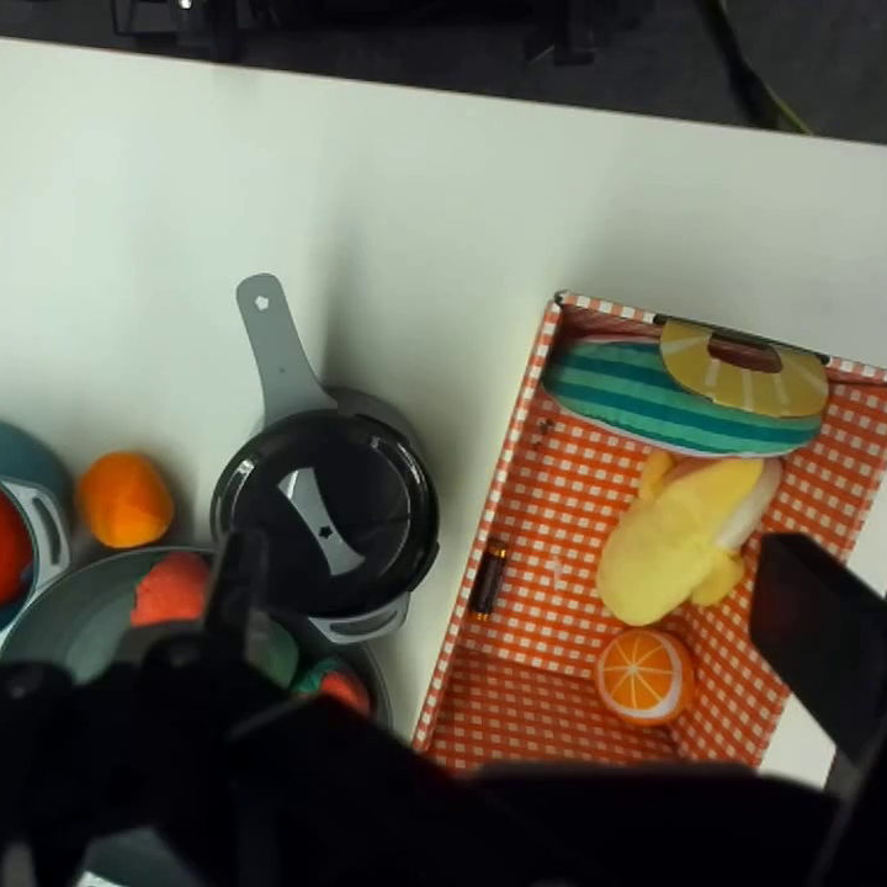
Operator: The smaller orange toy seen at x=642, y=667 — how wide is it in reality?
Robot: Best guess: 54 millimeters.
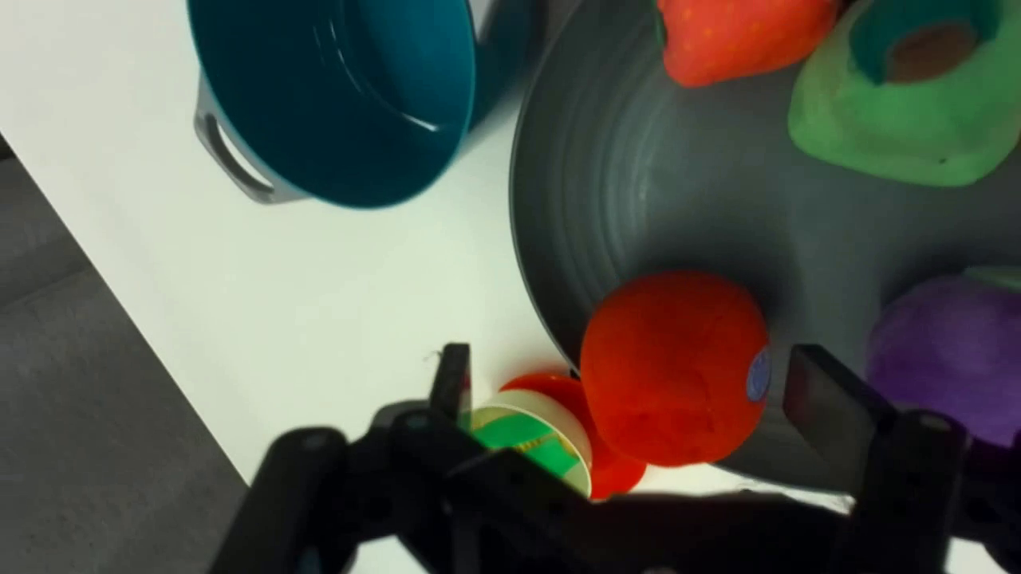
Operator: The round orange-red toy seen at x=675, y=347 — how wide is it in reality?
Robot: Best guess: 71 millimeters.
